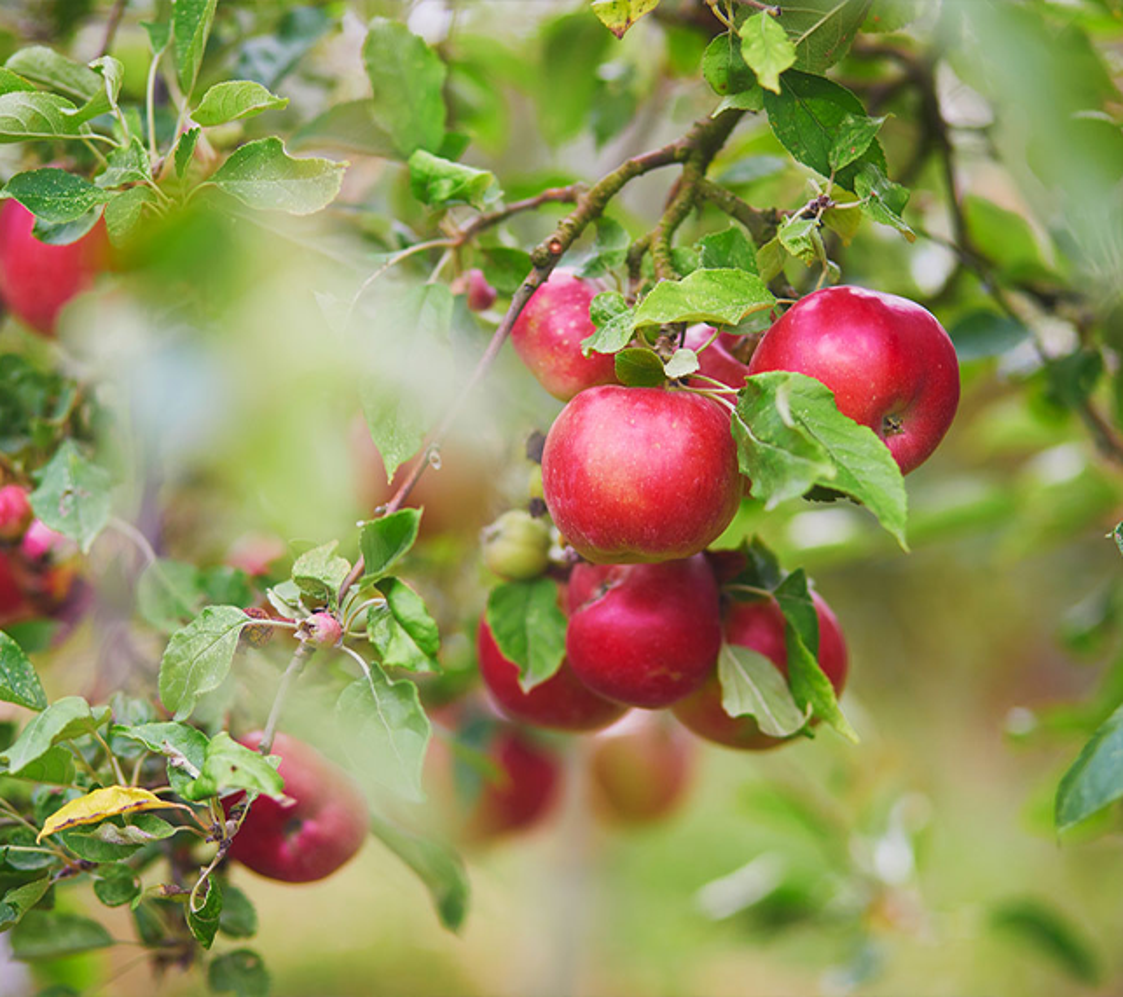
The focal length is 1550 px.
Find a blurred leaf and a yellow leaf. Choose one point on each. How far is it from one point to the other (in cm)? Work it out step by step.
Blurred leaf: pixel (812, 447), depth ≈ 51.7 cm
Yellow leaf: pixel (103, 807), depth ≈ 56.2 cm
Offset across the image ≈ 28.1 cm
Depth offset = 56.2 - 51.7 = 4.5 cm
Straight-line distance = √(offset across the image² + depth offset²) = √(28.1² + 4.5²) = 28.5 cm
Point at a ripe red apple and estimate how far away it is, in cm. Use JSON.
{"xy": [872, 364], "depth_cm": 56.3}
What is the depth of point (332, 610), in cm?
58.2
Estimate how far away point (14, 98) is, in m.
0.594
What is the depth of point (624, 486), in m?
0.572
